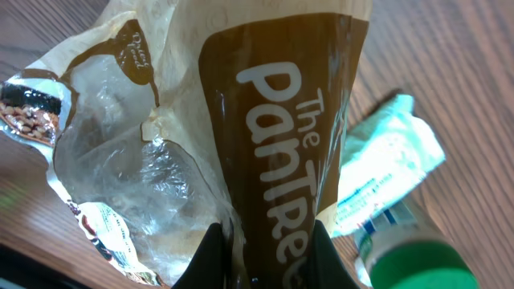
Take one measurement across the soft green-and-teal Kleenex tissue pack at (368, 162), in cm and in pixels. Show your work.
True span ~ 6.8 cm
Edge pixels: (347, 136), (398, 200)
Apparent span = sqrt((398 - 347)**2 + (200 - 136)**2) = 82 px
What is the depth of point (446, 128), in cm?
20.9
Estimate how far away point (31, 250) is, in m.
0.265
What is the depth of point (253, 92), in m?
0.060
